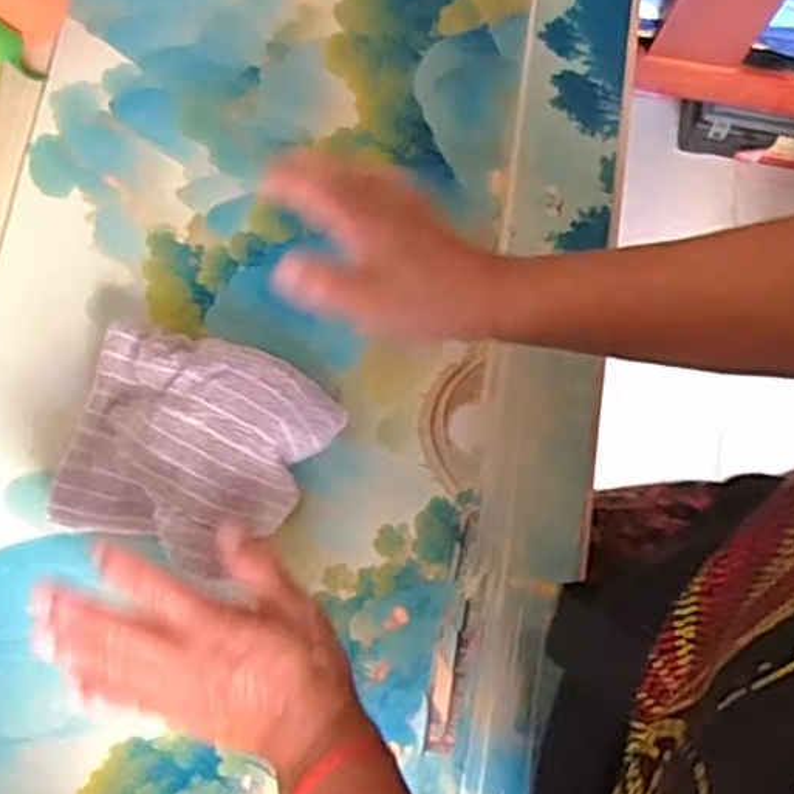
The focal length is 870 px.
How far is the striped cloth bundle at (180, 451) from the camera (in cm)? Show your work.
Endpoints: (101, 344), (342, 431)
True size ≈ 14.9 cm
Size in pixels = √((342 - 101)² + (431 - 344)²) = 256 px
Depth = focal length × true size / size in pixels = 870 × 14.9 / 256 = 50.6 cm
